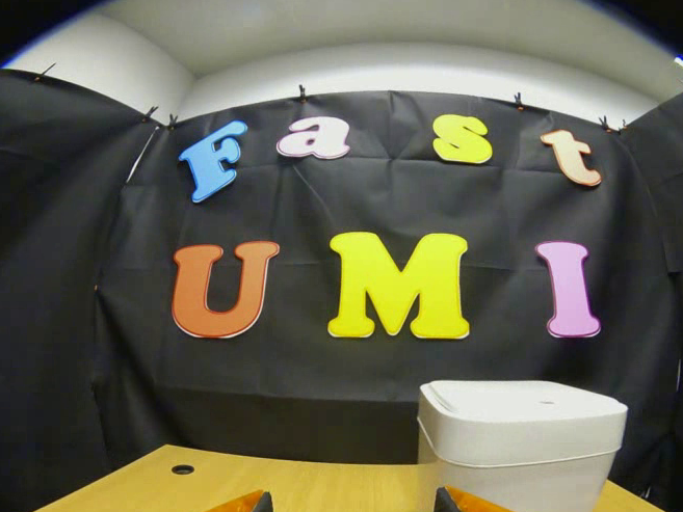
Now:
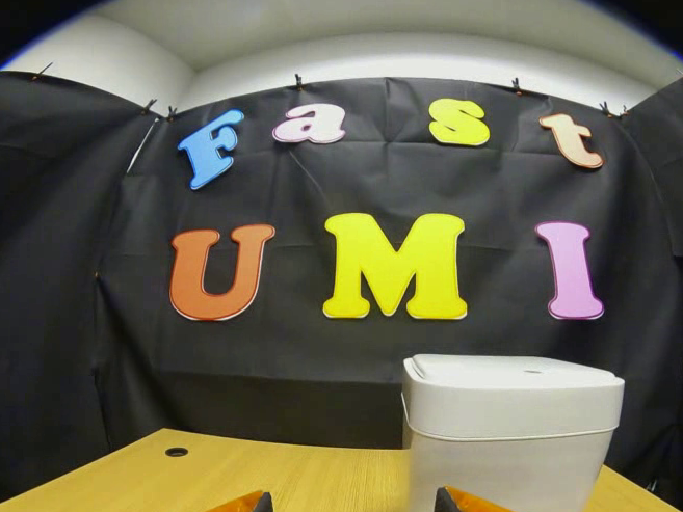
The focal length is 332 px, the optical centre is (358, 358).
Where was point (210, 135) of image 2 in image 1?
[212, 146]
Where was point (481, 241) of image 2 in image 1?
[483, 261]
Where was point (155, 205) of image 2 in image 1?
[156, 217]
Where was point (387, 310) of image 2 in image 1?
[391, 329]
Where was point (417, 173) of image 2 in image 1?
[421, 192]
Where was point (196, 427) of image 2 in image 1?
[201, 444]
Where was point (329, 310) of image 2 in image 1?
[333, 329]
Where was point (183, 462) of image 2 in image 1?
[189, 480]
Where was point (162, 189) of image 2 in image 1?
[163, 201]
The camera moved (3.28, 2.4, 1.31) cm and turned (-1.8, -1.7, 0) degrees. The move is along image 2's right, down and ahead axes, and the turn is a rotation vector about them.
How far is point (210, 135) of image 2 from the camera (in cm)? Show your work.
In image 1: (212, 146)
Lens distortion: too large to triangulate
Estimated depth ≈ 75.5 cm
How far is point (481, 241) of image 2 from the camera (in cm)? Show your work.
In image 1: (483, 261)
Lens distortion: too large to triangulate
Estimated depth ≈ 72.1 cm
